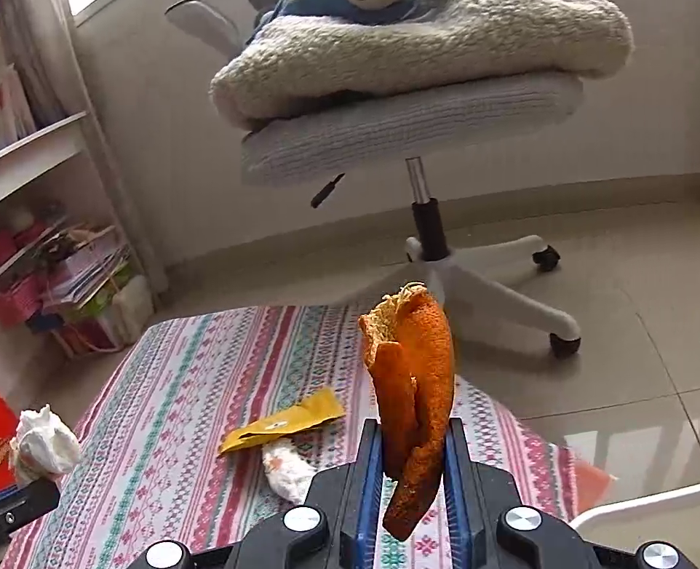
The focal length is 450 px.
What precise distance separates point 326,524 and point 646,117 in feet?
4.506

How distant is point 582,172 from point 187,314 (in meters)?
1.289

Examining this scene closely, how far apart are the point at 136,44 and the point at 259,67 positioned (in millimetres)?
1006

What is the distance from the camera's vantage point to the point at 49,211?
133.4 cm

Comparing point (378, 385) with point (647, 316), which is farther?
point (647, 316)

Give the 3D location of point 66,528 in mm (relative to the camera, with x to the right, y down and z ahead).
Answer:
(-355, 274, 400)

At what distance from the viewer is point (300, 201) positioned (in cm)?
137.2

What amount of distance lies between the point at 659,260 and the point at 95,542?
1204 millimetres

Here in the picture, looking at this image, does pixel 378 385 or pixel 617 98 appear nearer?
pixel 378 385

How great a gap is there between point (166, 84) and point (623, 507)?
146.6cm

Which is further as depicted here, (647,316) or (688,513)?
(647,316)

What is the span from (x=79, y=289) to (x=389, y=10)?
1.170 m

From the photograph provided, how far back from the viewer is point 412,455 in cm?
10.8

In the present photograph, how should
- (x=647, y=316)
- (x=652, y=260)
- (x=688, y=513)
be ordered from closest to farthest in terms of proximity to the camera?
(x=688, y=513) < (x=647, y=316) < (x=652, y=260)

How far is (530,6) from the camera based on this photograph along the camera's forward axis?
0.435 m

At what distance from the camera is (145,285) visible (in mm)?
1439

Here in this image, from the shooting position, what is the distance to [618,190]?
1143 mm

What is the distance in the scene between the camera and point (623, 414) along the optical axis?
0.598 m

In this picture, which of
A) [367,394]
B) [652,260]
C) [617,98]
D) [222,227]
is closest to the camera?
[367,394]

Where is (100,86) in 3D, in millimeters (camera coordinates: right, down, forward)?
(-855, -668, 1231)

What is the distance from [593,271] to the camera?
93.8 centimetres

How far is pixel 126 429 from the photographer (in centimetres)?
52.7

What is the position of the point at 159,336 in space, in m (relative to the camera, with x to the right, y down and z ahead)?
(-0.323, 0.080, 0.706)
